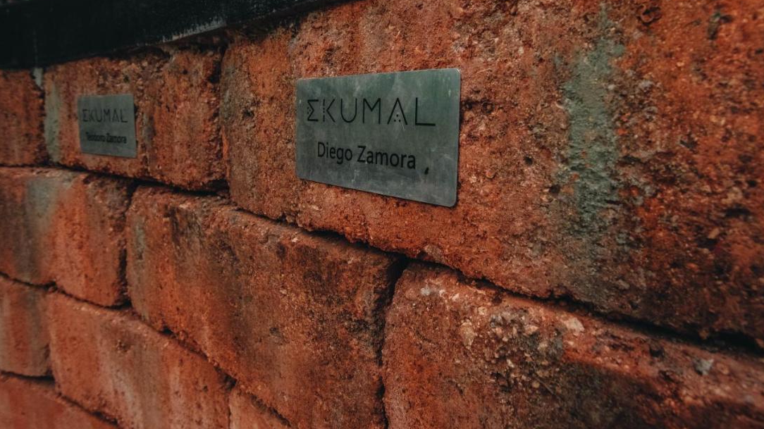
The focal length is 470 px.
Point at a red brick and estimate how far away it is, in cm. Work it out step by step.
Location: (268, 308)
Opposite edges: (132, 205), (384, 425)
Span in the image = √((384 − 132)² + (425 − 205)²) = 335 px
Real span ≈ 35.6 cm
Depth = focal length × real span / span in the image = 470 × 35.6 / 335 = 49.9 cm
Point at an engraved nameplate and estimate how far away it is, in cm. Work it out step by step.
Location: (382, 134)
Opposite edges: (295, 125), (458, 141)
Span in the image = √((458 − 295)² + (141 − 125)²) = 164 px
Real span ≈ 13.6 cm
Depth = focal length × real span / span in the image = 470 × 13.6 / 164 = 39.0 cm
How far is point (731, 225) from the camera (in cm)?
28.3
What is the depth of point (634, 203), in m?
0.305
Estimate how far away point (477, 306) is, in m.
0.369
